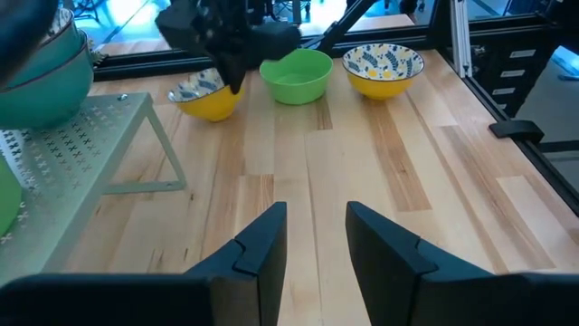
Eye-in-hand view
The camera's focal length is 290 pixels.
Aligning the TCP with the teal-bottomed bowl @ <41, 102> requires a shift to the left.
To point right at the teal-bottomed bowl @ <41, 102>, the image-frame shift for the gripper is up.
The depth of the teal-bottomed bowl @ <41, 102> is nine inches.
